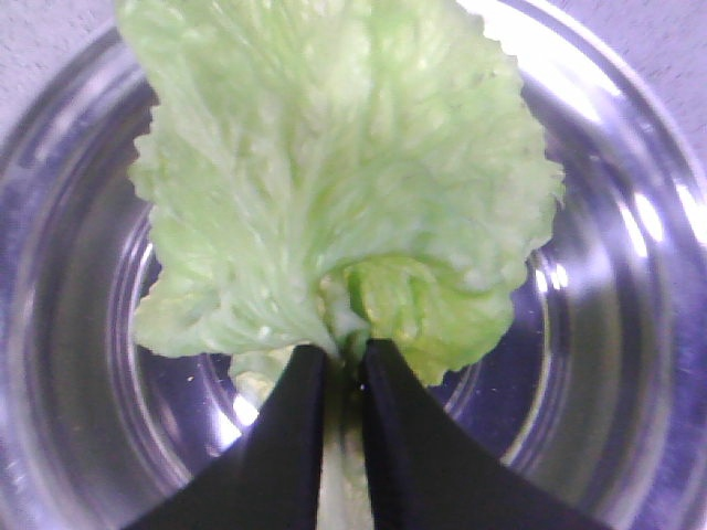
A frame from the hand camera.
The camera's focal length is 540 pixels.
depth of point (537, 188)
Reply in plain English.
That's 0.120 m.
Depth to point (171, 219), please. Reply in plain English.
0.120 m, roughly.
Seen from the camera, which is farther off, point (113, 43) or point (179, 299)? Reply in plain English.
I'd go with point (113, 43).
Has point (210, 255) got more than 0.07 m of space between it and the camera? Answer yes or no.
Yes
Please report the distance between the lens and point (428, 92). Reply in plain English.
The camera is 0.117 m from point (428, 92).
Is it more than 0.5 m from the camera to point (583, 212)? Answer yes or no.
No
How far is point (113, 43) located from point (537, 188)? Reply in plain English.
approx 0.142 m
